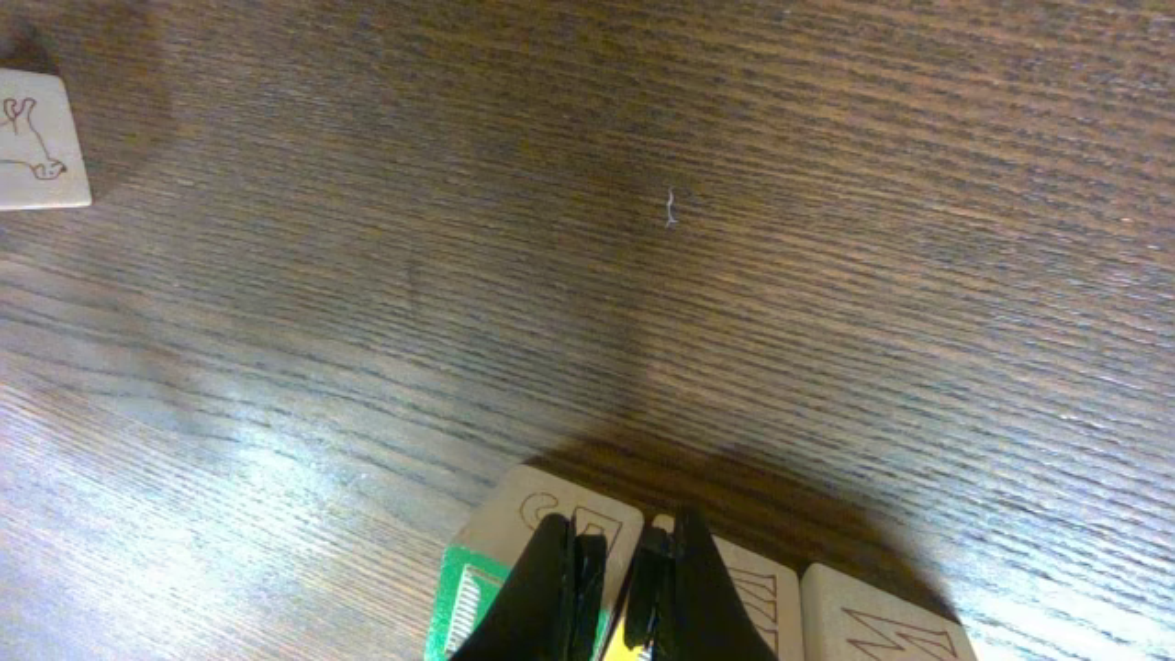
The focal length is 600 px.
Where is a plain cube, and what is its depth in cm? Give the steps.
Position in the image: (41, 136)
Opposite edges: (45, 74), (45, 208)
Span in the image = 208 - 74 = 134 px
Real span ≈ 3.1 cm
Distance = focal length * real span / span in the image = 600 * 3.1 / 134 = 13.9 cm
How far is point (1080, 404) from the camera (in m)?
0.096
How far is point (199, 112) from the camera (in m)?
0.132
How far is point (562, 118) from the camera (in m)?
0.109
